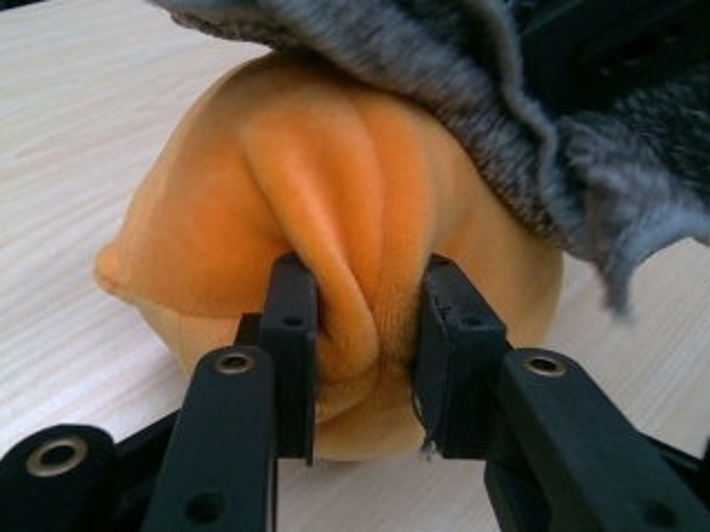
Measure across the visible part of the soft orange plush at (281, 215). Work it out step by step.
Physical size ≈ 7.2 cm
Edges: (186, 118), (414, 351)
Size in the image = √((414 - 186)² + (351 - 118)²) = 326 px
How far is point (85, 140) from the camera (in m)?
0.271
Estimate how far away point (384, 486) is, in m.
0.168
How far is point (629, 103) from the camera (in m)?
0.098
